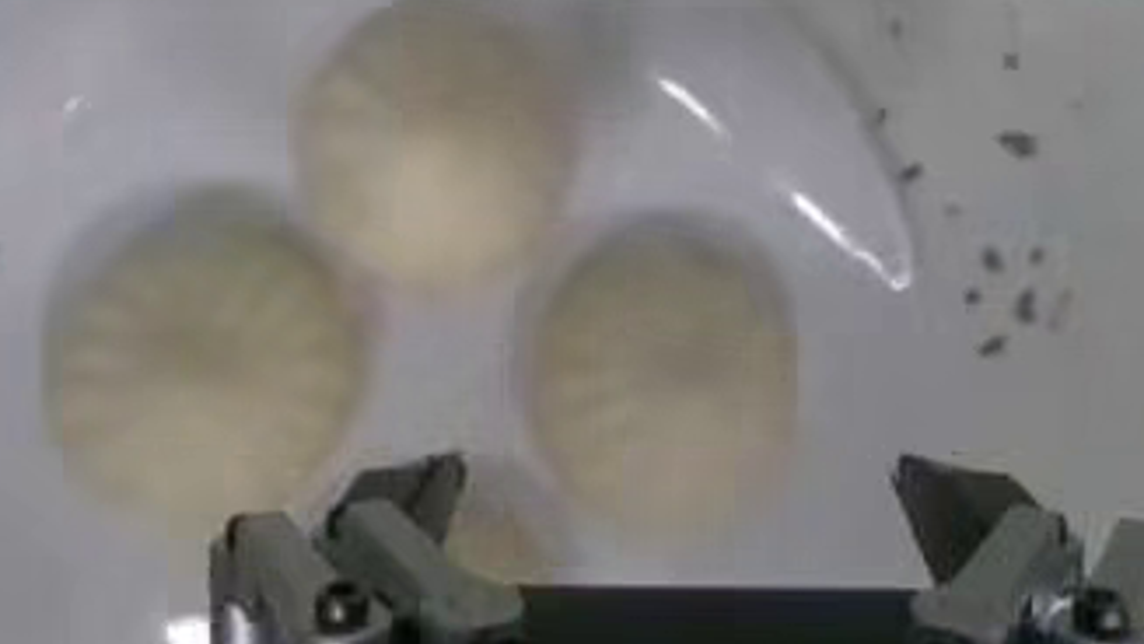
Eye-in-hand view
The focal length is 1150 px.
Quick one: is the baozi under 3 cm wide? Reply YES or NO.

NO

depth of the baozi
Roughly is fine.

approximately 33 cm

